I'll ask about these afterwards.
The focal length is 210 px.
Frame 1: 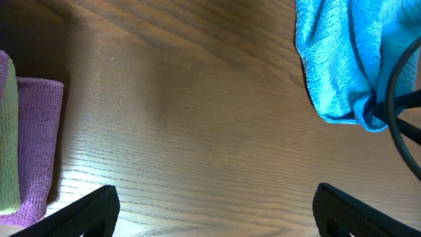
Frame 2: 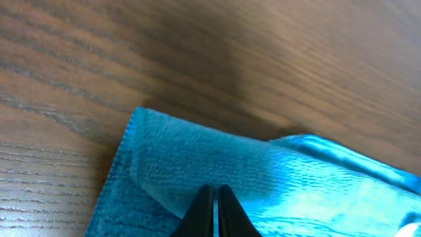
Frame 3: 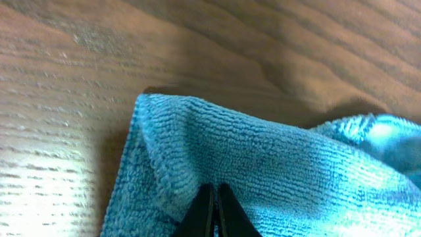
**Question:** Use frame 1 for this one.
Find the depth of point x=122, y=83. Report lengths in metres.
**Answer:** 0.205 m

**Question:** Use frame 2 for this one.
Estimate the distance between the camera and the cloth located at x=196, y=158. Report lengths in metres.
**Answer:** 0.120 m

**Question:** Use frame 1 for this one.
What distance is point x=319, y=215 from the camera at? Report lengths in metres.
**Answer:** 0.086 m

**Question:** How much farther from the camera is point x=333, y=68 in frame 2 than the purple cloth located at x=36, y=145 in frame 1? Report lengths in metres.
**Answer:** 0.031 m

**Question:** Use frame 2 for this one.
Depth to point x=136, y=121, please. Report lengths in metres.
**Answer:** 0.114 m

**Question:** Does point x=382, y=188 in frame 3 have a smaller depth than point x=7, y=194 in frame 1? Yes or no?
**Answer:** Yes

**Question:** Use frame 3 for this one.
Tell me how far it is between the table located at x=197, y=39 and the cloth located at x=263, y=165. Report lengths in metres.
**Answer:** 0.063 m

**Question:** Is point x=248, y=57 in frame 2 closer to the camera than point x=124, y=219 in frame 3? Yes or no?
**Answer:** No

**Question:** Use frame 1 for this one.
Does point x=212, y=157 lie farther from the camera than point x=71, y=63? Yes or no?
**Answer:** Yes

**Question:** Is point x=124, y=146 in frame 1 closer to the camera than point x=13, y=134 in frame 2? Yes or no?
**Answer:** No

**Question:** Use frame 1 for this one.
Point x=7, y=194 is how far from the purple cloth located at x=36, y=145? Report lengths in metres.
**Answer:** 0.037 m

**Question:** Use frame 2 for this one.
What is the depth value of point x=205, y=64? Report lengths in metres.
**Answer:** 0.139 m

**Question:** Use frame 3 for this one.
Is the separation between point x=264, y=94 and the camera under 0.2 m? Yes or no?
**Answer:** Yes

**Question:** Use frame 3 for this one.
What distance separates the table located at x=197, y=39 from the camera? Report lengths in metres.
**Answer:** 0.093 m

